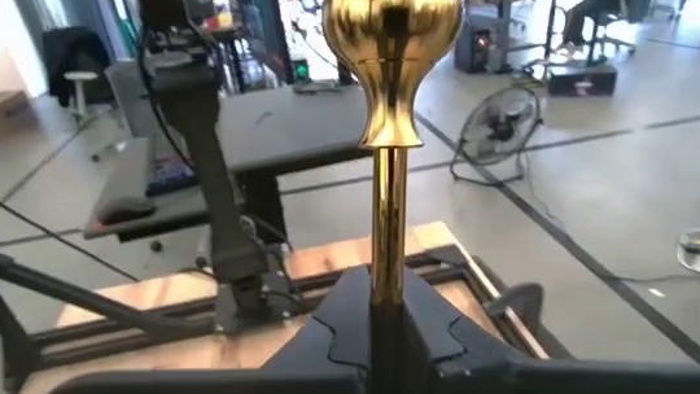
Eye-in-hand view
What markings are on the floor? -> The grey floor has dark straight lines running across it.
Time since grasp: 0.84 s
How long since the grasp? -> It has been 0.84 s since the grasp.
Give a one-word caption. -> Workshop
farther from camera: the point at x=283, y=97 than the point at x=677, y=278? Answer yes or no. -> No.
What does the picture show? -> A black gripper holds a shiny gold-coloured object by its thin stem, with a robot arm, a desk and a fan on the floor in the background.
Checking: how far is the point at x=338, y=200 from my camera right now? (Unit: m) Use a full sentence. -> The distance between the lens and the point at x=338, y=200 is 2.740 meters.
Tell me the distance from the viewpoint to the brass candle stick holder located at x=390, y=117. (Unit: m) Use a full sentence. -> Looking through the camera, the brass candle stick holder located at x=390, y=117 is about 0.076 meters away.
